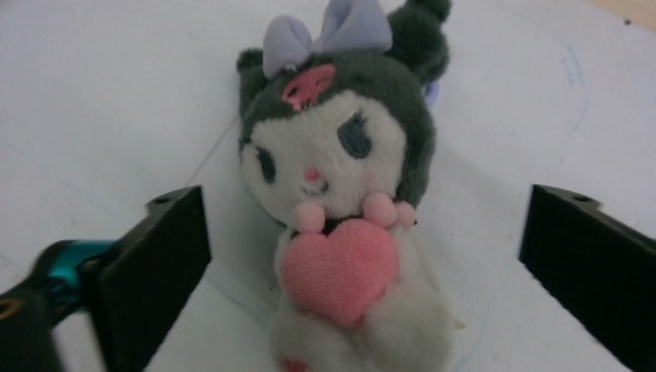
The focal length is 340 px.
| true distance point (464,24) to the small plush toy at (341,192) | 12.4 cm |
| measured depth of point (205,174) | 14.2 cm |
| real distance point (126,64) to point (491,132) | 17.0 cm |
